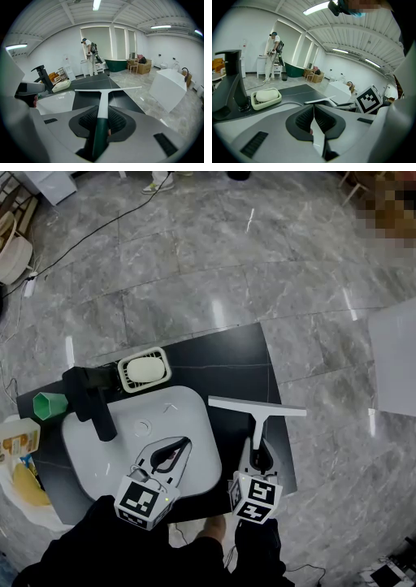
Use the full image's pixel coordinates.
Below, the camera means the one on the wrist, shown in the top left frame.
Distance from pixel <112, 43> to pixel <127, 41>, in centimeters?
108
Distance from pixel <81, 76> to pixel <70, 68>, in centimeters?
80
Distance from pixel <64, 47> to pixel <144, 74>, in centimeters?
427
From where the camera sits, does pixel <144, 74> lie nearer than pixel <112, 43>? (Y/N)
Y
Could you estimate how far pixel <64, 47> is from the camera, in centimeters?
175
How much more depth does pixel <81, 76> have than pixel <70, 68>, in centimeters?
65
Checking: how far is pixel <127, 41> from my camera right now, in centimeters?
232
Along the viewing direction, how far away is pixel <126, 73>, in centimeters?
220
